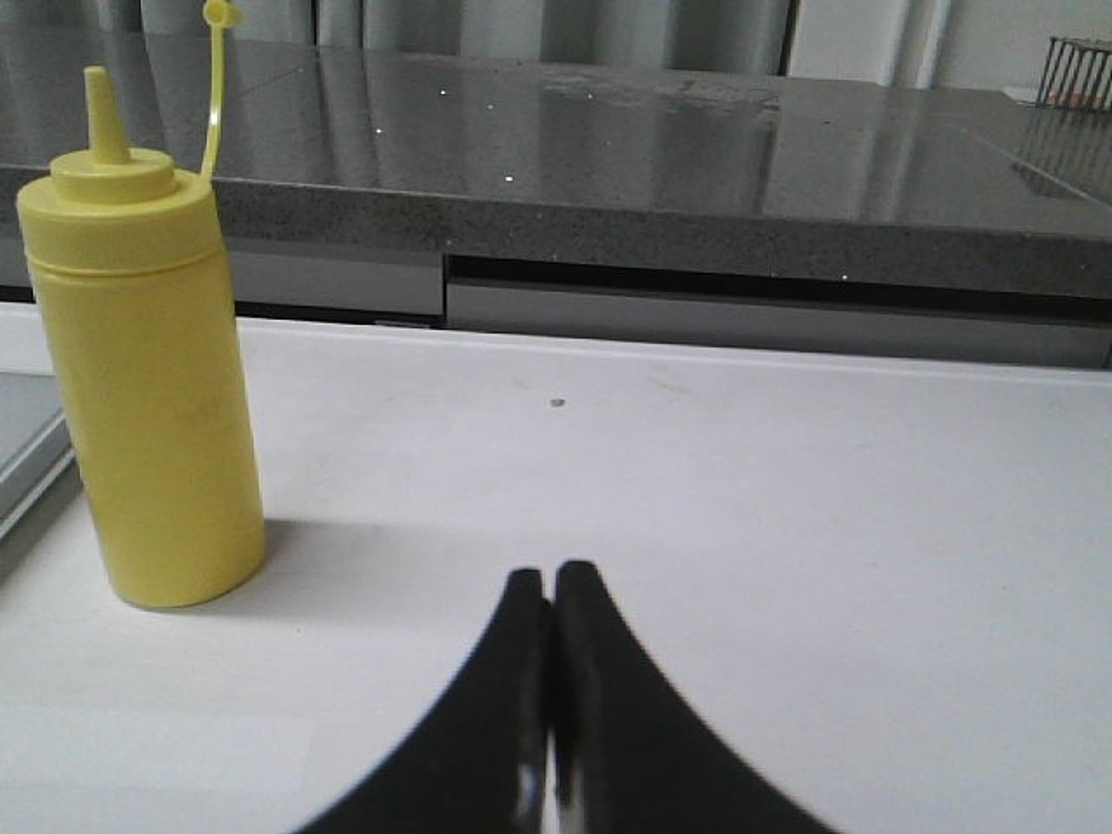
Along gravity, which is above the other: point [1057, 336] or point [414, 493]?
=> The one that's higher is point [1057, 336].
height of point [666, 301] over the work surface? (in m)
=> Relative to the work surface, the height of point [666, 301] is 0.028 m.
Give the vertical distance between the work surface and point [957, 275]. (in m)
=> Measured up from the work surface, point [957, 275] is at 0.065 m.
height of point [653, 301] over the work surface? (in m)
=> Point [653, 301] is 0.027 m above the work surface.
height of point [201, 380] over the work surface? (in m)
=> Relative to the work surface, the height of point [201, 380] is 0.101 m.
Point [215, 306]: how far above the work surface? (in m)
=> Relative to the work surface, the height of point [215, 306] is 0.125 m.
